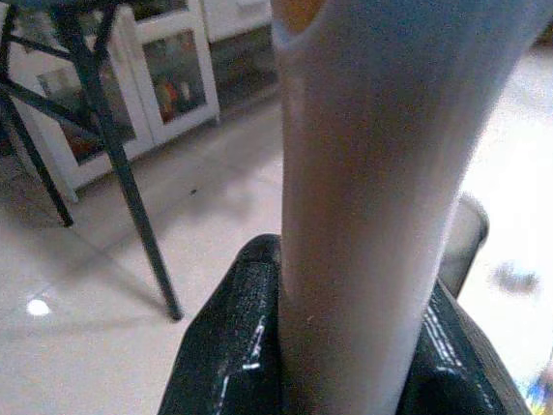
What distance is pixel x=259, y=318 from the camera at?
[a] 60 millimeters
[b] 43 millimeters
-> a
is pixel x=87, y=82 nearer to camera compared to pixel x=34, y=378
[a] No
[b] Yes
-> b
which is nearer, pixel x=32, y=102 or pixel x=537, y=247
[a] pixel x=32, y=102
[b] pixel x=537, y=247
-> a
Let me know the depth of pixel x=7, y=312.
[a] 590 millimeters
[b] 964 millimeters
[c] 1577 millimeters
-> b
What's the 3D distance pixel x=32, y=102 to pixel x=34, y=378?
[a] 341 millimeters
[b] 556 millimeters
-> b
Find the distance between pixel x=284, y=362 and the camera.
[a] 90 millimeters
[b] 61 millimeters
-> b
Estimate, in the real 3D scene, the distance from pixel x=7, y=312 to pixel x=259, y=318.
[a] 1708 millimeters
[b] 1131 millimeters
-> b
